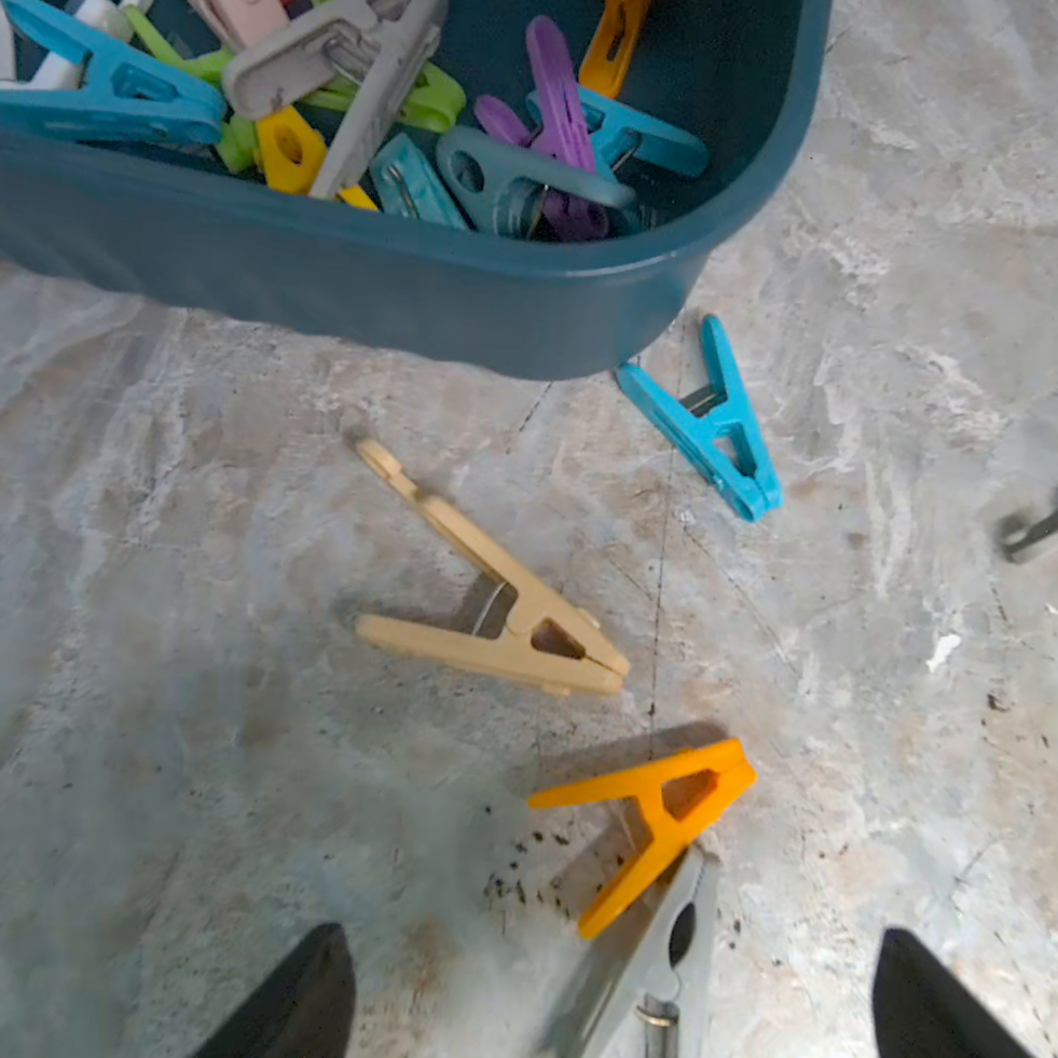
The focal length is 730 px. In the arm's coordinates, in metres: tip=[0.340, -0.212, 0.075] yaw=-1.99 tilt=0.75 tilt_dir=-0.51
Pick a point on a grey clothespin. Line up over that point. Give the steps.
Grey clothespin: pixel (656, 995)
Spot straight below the gripper: (588, 867)
Gap right in the image ~ 0.014 m
Gap up in the image ~ -0.023 m
Image right, in the arm's axes = (cos(yaw), sin(yaw)) = (cos(-1.99), sin(-1.99)) = (-0.407, -0.913)
Image up, in the arm's axes = (-sin(yaw), cos(yaw)) = (0.913, -0.407)
Move = gap right * image right + gap up * image up = 0.014 * (-0.407, -0.913) + (-0.023) * (0.913, -0.407) = (-0.027, -0.003) m
Goal = tip + move = (0.340, -0.212) + (-0.027, -0.003) = (0.313, -0.215) m
Distance to move = sqrt((-0.027)**2 + (-0.003)**2) = 0.027 m
Lined up before the move (within 0.02 m)? 0.027 >= 0.02, so no
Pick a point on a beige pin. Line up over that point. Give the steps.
Beige pin: pixel (534, 615)
Spot straight below the gripper: (588, 867)
Gap right in the image ~ -0.012 m
Gap up in the image ~ 0.049 m
Image right, in the arm's axes = (cos(yaw), sin(yaw)) = (cos(-1.99), sin(-1.99)) = (-0.407, -0.913)
Image up, in the arm's axes = (-sin(yaw), cos(yaw)) = (0.913, -0.407)
Move = gap right * image right + gap up * image up = -0.012 * (-0.407, -0.913) + 0.049 * (0.913, -0.407) = (0.050, -0.009) m
Goal = tip + move = (0.340, -0.212) + (0.050, -0.009) = (0.390, -0.221) m
Distance to move = sqrt(0.050**2 + (-0.009)**2) = 0.051 m
Lined up before the move (within 0.02 m)? 0.051 >= 0.02, so no
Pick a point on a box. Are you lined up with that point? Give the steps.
Box: pixel (217, 246)
Spot straight below the gripper: (588, 867)
Gap right in the image ~ -0.070 m
Gap up in the image ~ 0.107 m
Image right, in the arm's axes = (cos(yaw), sin(yaw)) = (cos(-1.99), sin(-1.99)) = (-0.407, -0.913)
Image up, in the arm's axes = (-sin(yaw), cos(yaw)) = (0.913, -0.407)
Move = gap right * image right + gap up * image up = -0.070 * (-0.407, -0.913) + 0.107 * (0.913, -0.407) = (0.126, 0.020) m
Goal = tip + move = (0.340, -0.212) + (0.126, 0.020) = (0.466, -0.192) m
Distance to move = sqrt(0.126**2 + 0.020**2) = 0.128 m
Lined up (within 0.02 m)? 0.128 >= 0.02, so no
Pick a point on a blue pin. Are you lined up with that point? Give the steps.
Blue pin: pixel (715, 424)
Spot straight below the gripper: (588, 867)
Gap right in the image ~ 0.029 m
Gap up in the image ~ 0.094 m
Image right, in the arm's axes = (cos(yaw), sin(yaw)) = (cos(-1.99), sin(-1.99)) = (-0.407, -0.913)
Image up, in the arm's axes = (-sin(yaw), cos(yaw)) = (0.913, -0.407)
Move = gap right * image right + gap up * image up = 0.029 * (-0.407, -0.913) + 0.094 * (0.913, -0.407) = (0.074, -0.065) m
Goal = tip + move = (0.340, -0.212) + (0.074, -0.065) = (0.414, -0.277) m
Distance to move = sqrt(0.074**2 + (-0.065)**2) = 0.098 m
Lined up (within 0.02 m)? 0.098 >= 0.02, so no
